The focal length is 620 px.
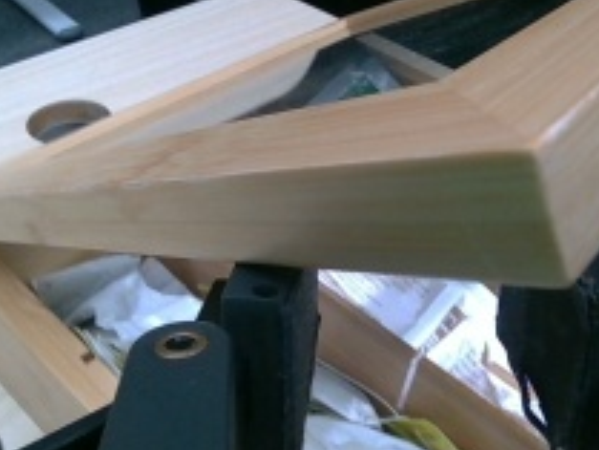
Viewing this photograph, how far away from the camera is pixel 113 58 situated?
464 millimetres

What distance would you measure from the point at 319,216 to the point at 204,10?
19.53 inches

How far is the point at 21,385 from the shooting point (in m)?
0.230

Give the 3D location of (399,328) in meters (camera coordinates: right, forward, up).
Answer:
(0.038, 0.229, -0.038)

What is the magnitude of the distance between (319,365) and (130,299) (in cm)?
7.5

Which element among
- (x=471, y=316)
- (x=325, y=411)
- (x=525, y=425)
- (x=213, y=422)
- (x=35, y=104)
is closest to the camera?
(x=213, y=422)

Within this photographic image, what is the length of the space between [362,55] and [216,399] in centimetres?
28.4

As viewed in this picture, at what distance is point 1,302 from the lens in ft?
0.659

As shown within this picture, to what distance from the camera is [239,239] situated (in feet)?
0.294

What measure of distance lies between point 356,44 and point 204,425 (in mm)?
297

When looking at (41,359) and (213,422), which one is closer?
(213,422)

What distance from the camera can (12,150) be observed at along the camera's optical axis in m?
0.379

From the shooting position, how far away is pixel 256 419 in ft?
0.270

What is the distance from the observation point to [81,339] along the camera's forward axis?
0.193 metres

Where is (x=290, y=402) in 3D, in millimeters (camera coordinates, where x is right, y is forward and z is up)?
(-1, 82, -23)

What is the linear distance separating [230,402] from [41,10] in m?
2.000

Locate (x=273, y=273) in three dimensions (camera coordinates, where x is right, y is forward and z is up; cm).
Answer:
(-0.3, 8.6, -0.7)

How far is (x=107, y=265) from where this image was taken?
0.256 m

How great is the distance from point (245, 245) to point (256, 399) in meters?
0.021

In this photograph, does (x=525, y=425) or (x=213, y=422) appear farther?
(x=525, y=425)

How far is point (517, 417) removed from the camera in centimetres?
17.8

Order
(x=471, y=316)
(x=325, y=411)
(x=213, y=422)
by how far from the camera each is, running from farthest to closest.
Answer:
(x=471, y=316)
(x=325, y=411)
(x=213, y=422)
